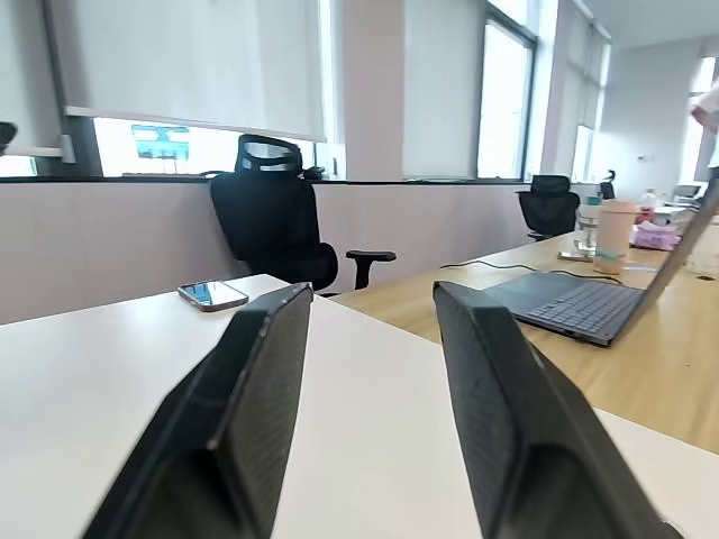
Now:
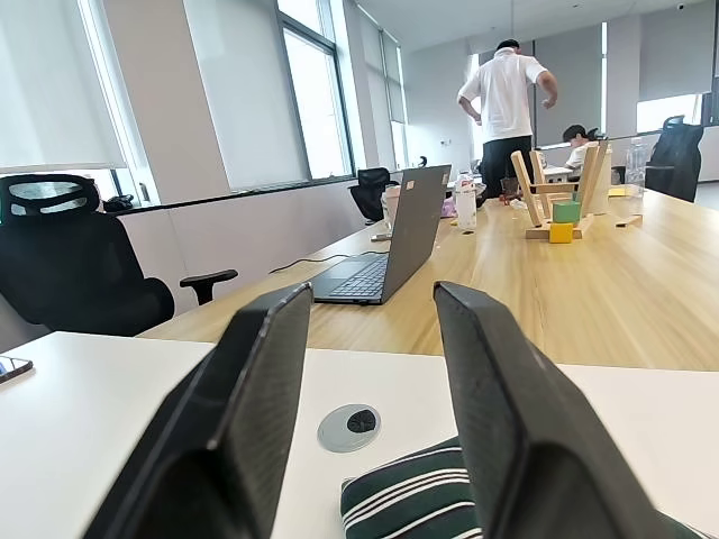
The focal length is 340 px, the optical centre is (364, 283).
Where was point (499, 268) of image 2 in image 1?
out of view
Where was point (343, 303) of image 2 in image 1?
[549, 330]
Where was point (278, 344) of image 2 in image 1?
on the gripper
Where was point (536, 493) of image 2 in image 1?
on the gripper
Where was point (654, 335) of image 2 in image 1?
out of view
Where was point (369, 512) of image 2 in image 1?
out of view
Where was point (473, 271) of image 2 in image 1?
out of view
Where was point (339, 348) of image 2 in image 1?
hidden
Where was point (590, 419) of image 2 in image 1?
on the gripper
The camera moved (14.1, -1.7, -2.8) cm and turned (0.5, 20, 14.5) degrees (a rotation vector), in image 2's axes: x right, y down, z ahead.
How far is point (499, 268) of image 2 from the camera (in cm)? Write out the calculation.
Match in image 1: out of view, so can't triangulate
Depth by eye ≈ 68.6 cm
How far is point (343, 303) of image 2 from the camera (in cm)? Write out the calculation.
Match in image 1: (549, 330)
Lens distortion: small
Corrected for the turn = (549, 330) rotated by (-0.5, -20, -14.5) degrees = (422, 299)
Shift in x = 422 - 343 = 79 px
Pixels from centre = 422 - 364 = 58 px
Depth = (focal length * move right - pixels from centre * move ahead) / shift = (340 * 14.1 - 58 * (-2.8)) / 79 = (4794 - (-162.4)) / 79 = 4956.4 / 79 = 62.7 cm
